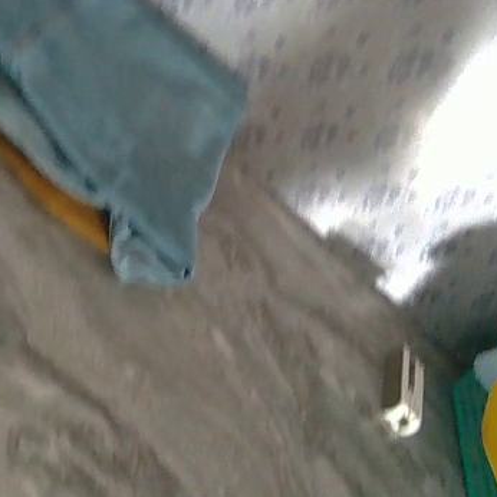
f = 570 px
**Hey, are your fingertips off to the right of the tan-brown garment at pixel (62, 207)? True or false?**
true

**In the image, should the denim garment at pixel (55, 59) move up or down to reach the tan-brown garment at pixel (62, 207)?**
down

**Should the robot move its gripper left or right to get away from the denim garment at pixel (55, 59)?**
right

